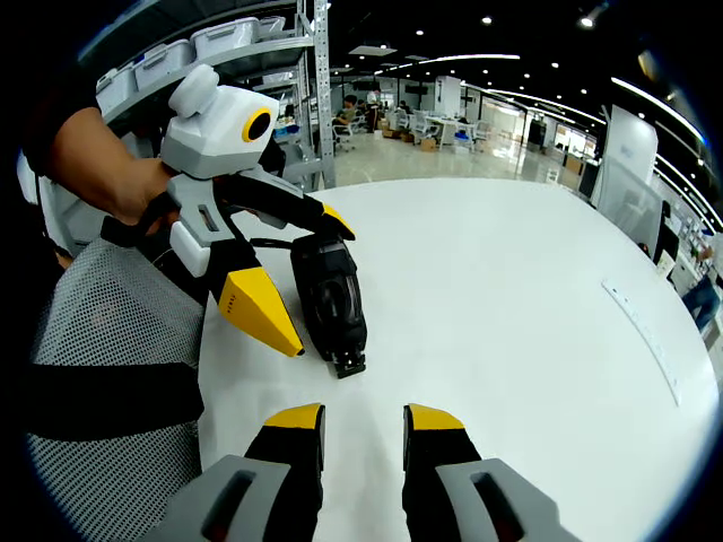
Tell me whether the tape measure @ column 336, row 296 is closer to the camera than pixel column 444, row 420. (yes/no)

no

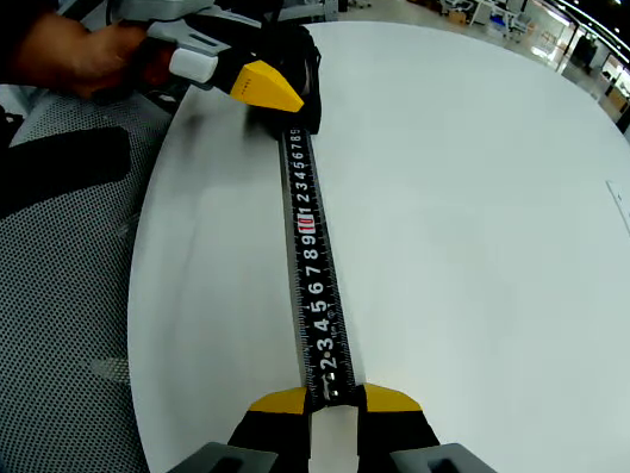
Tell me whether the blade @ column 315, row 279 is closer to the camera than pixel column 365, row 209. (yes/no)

yes

